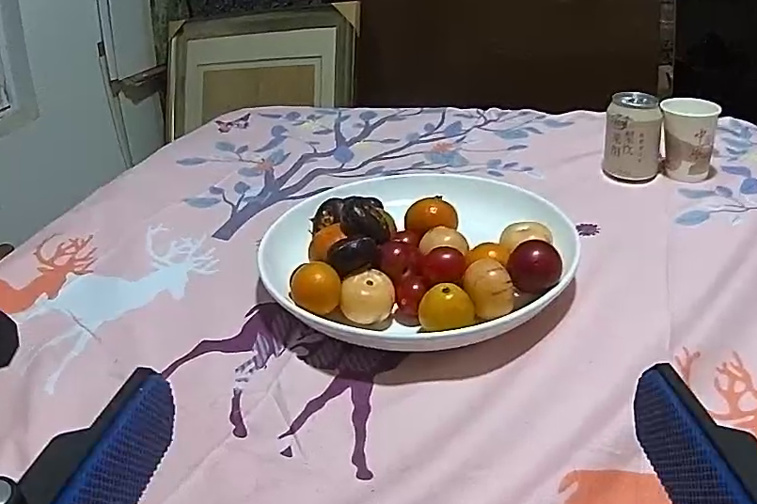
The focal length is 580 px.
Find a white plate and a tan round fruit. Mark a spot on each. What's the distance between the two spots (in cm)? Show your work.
White plate: pixel (488, 207), depth: about 54.3 cm
Tan round fruit: pixel (488, 283), depth: about 38.3 cm
Offset in the image plane: about 5.6 cm
Depth offset = 54.3 - 38.3 = 16.0 cm
Distance = sqrt(offset in the image plane^2 + depth offset^2) = sqrt(5.6^2 + 16.0^2) = 17.0 cm
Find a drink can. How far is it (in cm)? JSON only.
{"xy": [635, 118], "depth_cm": 58.8}
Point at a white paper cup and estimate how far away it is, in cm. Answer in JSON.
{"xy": [686, 118], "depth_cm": 57.5}
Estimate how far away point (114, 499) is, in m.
0.084
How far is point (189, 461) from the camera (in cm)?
30.4
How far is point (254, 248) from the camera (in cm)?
53.1
